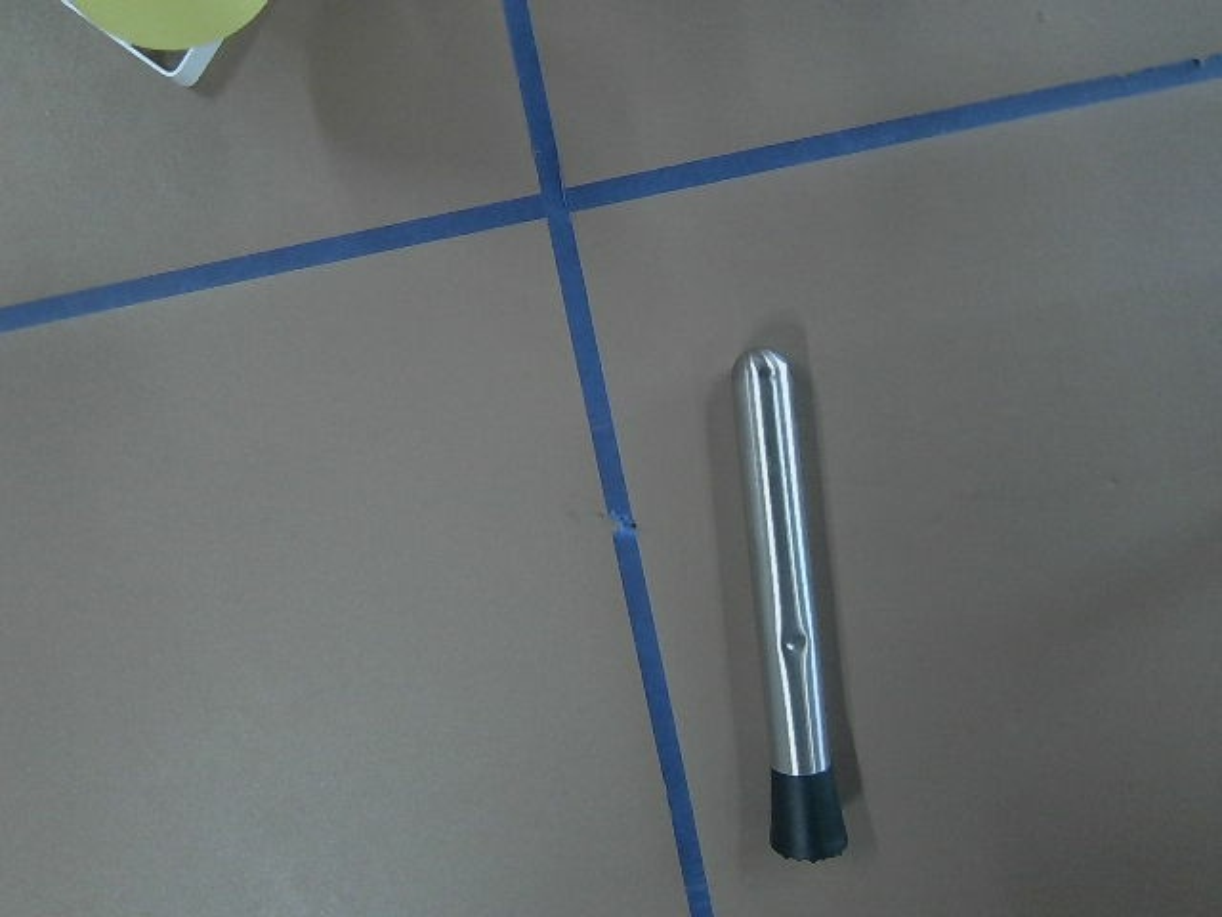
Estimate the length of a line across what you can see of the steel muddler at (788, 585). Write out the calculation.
Actual span ≈ 21.2 cm
Endpoints: (770, 351), (810, 859)
Span in the image = √((810 − 770)² + (859 − 351)²) = 510 px
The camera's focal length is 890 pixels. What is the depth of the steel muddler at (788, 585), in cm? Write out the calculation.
Distance = focal length × actual span / span in the image = 890 × 21.2 / 510 = 37.0 cm
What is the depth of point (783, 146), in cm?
36.0
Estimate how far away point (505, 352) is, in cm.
36.8
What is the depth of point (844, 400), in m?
0.371
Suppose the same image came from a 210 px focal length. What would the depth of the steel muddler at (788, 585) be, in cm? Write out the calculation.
Distance = focal length × actual span / span in the image = 210 × 21.2 / 510 = 8.7 cm
